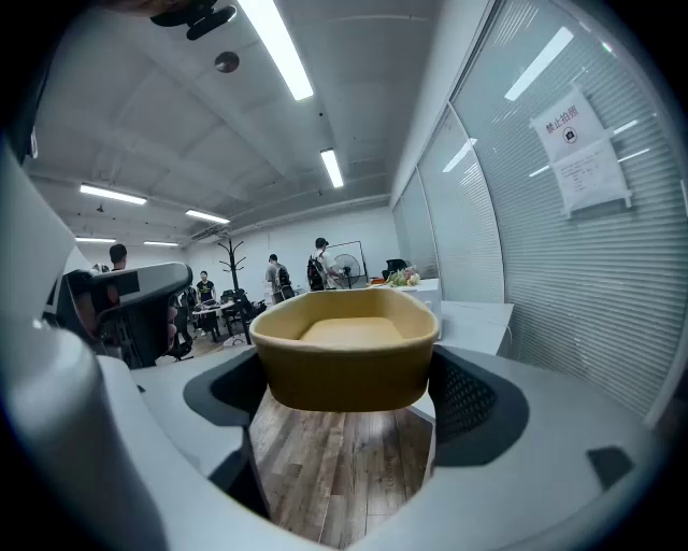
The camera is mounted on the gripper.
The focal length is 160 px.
<question>Which is nearer in depth, the spot at pixel (290,224) or the spot at pixel (434,182)?</question>
<answer>the spot at pixel (434,182)</answer>
<question>The spot at pixel (267,262) or the spot at pixel (472,284): which one is nearer the camera?</question>
<answer>the spot at pixel (472,284)</answer>
<question>What is the distance between the camera and the spot at pixel (355,257)?</question>
<answer>about 4.92 metres</answer>
<question>Checking: how far is the spot at pixel (341,209) from my camera right now?</question>
<answer>about 5.00 metres</answer>
